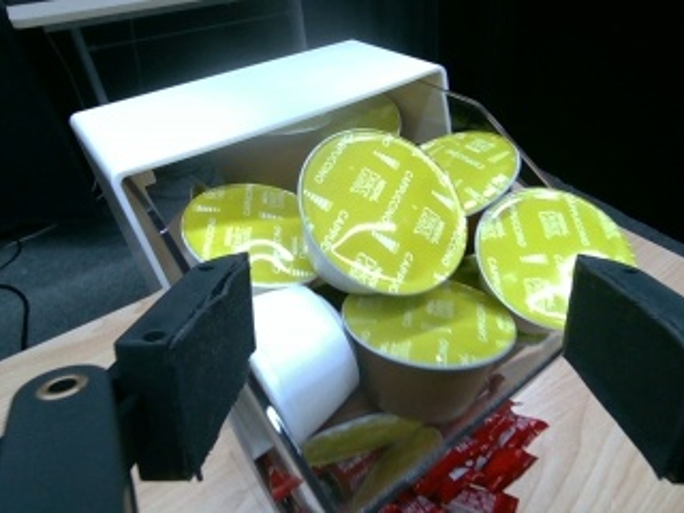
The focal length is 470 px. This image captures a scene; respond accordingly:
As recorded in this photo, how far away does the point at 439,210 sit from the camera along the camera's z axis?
141 millimetres

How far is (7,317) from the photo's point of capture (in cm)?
140.1

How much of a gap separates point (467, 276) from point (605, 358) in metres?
0.081

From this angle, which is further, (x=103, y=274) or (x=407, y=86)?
(x=103, y=274)

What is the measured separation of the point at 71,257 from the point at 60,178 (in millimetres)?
284

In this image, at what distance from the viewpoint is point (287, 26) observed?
182.7 centimetres

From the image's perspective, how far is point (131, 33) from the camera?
1.586 meters

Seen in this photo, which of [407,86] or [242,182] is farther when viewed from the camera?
[407,86]

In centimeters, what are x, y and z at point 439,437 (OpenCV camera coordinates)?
(2.7, 5.0, 12.7)

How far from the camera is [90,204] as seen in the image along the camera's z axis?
1.528 m

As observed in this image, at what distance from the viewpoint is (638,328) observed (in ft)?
0.240

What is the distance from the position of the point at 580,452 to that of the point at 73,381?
34.3 cm

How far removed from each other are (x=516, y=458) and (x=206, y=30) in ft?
6.014

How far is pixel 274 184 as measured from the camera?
187 millimetres

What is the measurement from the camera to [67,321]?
1.369 m

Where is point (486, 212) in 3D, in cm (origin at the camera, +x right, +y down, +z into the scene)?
(4.9, -1.5, 15.6)

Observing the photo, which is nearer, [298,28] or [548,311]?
[548,311]
